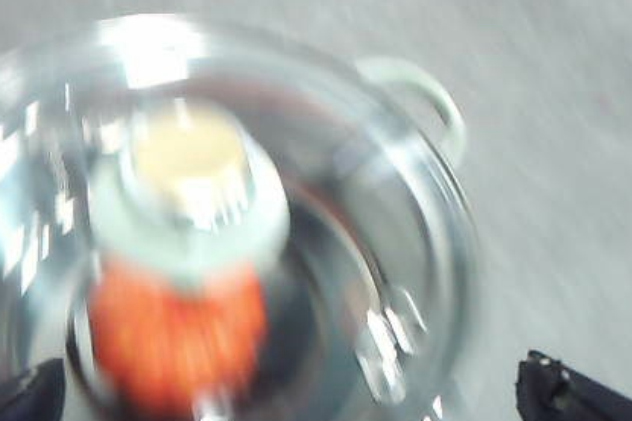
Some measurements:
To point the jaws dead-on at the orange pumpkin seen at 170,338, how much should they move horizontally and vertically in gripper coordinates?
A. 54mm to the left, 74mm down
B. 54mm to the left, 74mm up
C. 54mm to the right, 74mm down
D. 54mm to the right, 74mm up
A. 54mm to the left, 74mm down

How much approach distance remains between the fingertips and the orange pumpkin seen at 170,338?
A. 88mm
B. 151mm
B. 151mm

